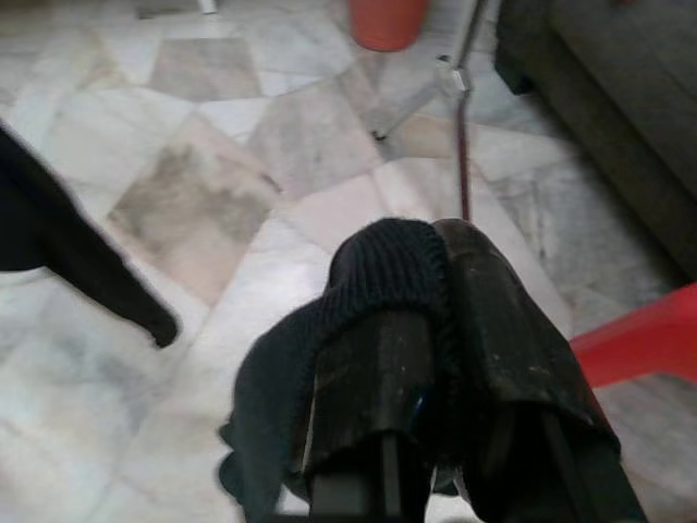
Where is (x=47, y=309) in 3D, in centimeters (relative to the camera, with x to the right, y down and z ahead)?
(-56.0, 10.2, 81.1)

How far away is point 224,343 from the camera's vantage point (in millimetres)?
786

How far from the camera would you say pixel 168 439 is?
70.1 cm

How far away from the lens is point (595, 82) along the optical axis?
2.752 feet

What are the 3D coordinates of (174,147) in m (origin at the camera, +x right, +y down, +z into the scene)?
(-0.399, -0.246, 1.006)

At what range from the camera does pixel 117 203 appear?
0.924m

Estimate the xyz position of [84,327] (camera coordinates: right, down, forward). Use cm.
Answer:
(-48.1, 13.2, 79.5)

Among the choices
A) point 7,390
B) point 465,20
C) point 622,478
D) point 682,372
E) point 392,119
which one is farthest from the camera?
point 392,119

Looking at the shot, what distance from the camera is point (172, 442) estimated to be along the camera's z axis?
0.700 m

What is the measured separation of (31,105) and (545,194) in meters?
1.222

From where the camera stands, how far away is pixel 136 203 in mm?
926

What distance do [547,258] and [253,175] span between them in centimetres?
64.6

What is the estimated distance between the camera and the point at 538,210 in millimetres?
949

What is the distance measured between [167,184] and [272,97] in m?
0.352

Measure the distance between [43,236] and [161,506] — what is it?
47.8 cm

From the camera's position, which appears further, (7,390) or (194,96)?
(194,96)

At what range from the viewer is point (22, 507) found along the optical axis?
651 mm

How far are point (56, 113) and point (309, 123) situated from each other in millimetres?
603

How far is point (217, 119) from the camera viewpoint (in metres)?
1.057

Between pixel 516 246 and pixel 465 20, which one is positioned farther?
pixel 516 246

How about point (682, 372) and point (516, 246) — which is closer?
point (682, 372)

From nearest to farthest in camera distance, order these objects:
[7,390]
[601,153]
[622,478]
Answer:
[622,478] → [7,390] → [601,153]

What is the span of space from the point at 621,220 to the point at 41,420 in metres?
1.162
